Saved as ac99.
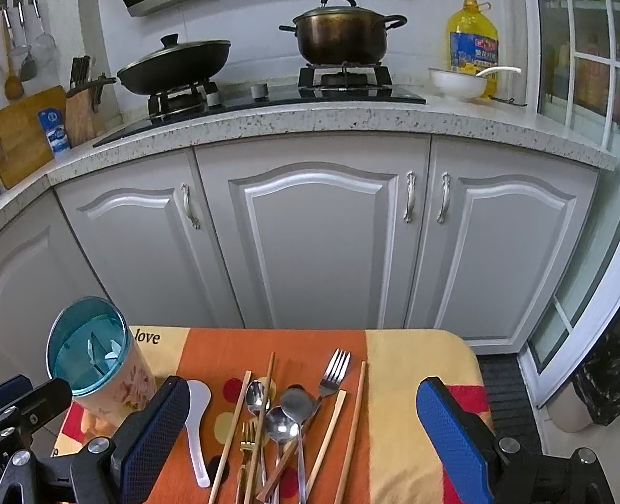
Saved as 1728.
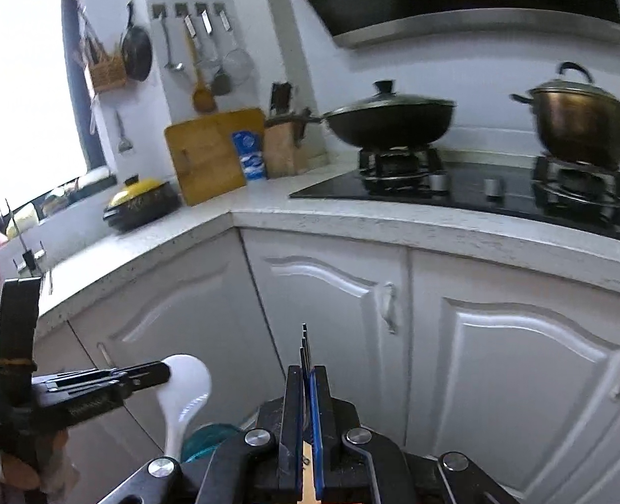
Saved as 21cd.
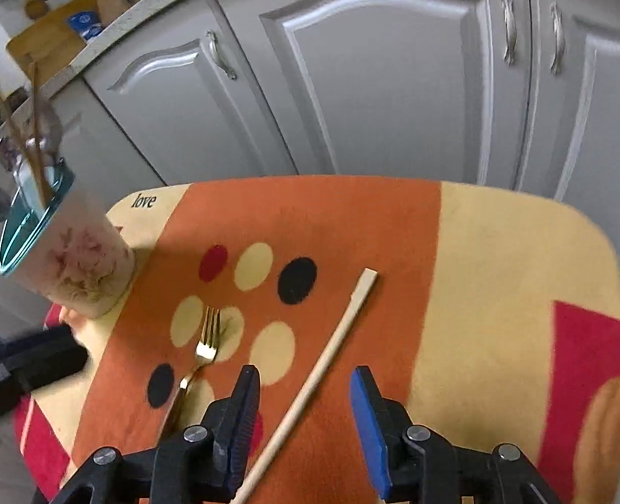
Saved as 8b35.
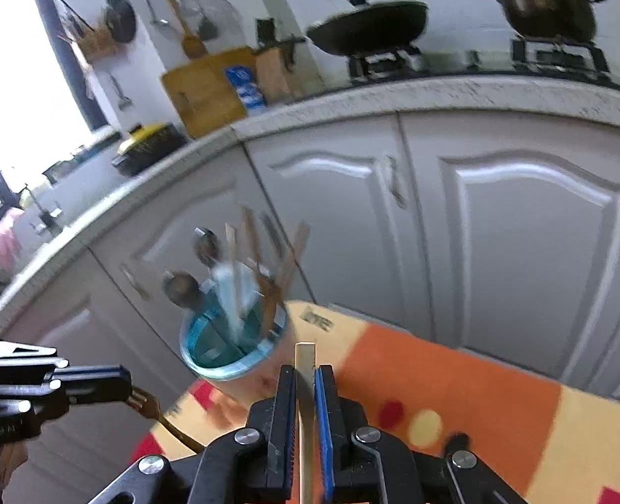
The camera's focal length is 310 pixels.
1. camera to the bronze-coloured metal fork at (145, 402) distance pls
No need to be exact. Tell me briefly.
The camera is 166 mm from the bronze-coloured metal fork at (145, 402).
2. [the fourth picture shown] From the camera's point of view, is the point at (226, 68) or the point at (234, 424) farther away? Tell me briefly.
Probably the point at (226, 68).
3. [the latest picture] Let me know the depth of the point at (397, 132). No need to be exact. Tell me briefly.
Depth: 495 mm.
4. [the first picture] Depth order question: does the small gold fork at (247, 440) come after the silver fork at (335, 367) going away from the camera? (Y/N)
N
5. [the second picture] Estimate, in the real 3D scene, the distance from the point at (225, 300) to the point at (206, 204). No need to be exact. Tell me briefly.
Approximately 325 mm.
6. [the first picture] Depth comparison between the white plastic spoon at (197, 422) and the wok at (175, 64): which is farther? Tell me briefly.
The wok lies farther out.
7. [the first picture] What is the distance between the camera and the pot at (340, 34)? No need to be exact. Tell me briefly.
Looks like 585 mm.
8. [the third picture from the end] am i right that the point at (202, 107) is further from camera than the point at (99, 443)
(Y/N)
Y
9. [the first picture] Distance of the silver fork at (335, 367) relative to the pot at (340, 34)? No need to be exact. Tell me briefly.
About 690 mm.
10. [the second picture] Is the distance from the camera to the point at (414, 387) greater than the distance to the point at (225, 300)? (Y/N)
N
